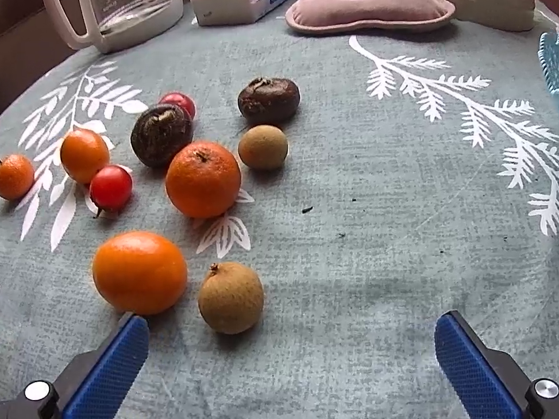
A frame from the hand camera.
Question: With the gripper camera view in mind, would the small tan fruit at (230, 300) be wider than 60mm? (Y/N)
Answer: N

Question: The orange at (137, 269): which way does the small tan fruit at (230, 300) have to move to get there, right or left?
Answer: left

